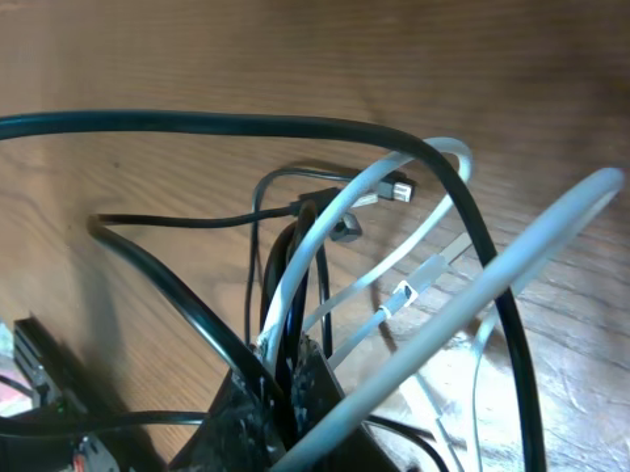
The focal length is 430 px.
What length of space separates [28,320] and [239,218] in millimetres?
428

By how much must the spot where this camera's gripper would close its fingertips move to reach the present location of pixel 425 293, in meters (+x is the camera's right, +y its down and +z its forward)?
(0.057, -0.010, 0.095)

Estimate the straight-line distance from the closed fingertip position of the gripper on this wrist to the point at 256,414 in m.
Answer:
0.024

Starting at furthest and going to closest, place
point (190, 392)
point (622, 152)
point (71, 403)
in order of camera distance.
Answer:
point (71, 403)
point (190, 392)
point (622, 152)

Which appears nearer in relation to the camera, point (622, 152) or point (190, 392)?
point (622, 152)

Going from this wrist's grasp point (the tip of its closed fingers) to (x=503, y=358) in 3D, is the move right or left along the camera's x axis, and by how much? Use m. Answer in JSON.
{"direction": "right", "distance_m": 0.082}

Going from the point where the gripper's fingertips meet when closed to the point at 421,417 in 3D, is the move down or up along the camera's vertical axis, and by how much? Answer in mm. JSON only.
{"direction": "down", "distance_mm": 46}

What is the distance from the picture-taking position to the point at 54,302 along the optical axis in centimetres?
46.1

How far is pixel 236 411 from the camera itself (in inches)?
2.62

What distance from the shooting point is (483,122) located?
17.1 centimetres

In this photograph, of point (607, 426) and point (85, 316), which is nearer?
point (607, 426)

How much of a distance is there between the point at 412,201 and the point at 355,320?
6.5cm

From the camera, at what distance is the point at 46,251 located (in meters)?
0.467

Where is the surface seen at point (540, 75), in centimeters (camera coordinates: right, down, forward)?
(7.9, -5.7, 15.9)

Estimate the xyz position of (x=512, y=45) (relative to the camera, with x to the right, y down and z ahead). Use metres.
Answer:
(0.072, -0.070, 0.164)

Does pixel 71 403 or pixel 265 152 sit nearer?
pixel 265 152

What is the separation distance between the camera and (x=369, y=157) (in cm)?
20.3

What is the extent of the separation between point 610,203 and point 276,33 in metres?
0.176

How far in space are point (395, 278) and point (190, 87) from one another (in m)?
0.190

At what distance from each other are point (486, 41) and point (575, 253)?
85 millimetres

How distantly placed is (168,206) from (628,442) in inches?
10.85

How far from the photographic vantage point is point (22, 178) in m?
0.505

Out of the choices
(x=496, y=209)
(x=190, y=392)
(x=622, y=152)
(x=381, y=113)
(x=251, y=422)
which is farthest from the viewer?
(x=190, y=392)

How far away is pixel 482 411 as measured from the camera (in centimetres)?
17.8

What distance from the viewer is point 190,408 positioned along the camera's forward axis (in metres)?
0.304

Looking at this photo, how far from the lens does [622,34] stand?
0.476ft

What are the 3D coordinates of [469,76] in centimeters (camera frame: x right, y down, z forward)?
(6.0, -6.3, 17.3)
